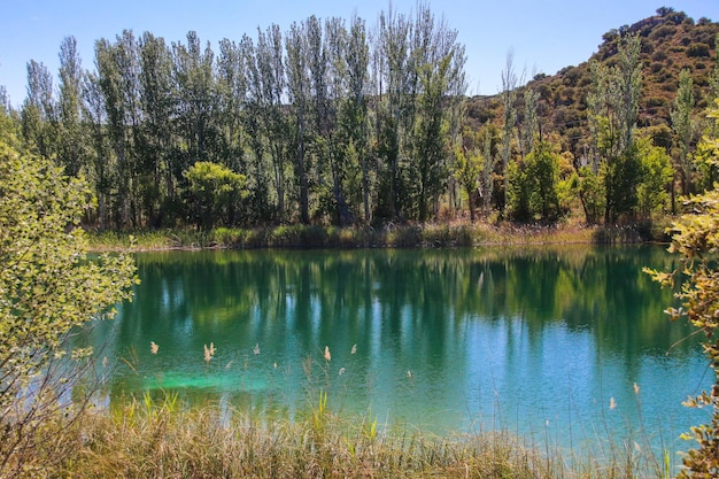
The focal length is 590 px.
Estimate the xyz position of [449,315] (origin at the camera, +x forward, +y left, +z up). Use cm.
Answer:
(1575, -239, -201)

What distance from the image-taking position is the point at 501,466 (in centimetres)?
504

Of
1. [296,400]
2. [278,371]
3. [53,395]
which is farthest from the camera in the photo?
[278,371]

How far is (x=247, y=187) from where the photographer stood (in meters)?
36.7

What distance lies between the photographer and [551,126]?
48969 millimetres

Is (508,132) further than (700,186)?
Yes

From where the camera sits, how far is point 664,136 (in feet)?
134

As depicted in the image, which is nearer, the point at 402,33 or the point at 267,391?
the point at 267,391

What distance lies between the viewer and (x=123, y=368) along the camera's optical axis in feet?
35.3

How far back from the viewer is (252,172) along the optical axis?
122 ft

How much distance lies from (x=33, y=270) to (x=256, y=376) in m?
6.24

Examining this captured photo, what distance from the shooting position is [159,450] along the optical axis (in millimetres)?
5094

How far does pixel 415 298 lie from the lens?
60.3 feet

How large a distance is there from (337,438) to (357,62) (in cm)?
3080

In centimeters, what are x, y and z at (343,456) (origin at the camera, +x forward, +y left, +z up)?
(512, 13, -187)

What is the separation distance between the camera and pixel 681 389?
358 inches

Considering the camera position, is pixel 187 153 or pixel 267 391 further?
pixel 187 153

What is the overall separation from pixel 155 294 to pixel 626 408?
15288 millimetres

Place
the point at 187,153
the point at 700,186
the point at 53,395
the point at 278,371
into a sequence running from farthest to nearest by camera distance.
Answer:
the point at 187,153
the point at 700,186
the point at 278,371
the point at 53,395

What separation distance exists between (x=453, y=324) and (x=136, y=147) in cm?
2736

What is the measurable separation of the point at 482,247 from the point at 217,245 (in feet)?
48.2

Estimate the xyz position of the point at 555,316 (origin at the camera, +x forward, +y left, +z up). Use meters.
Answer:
(15.27, -5.04, -1.98)

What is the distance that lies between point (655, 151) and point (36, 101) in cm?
3843
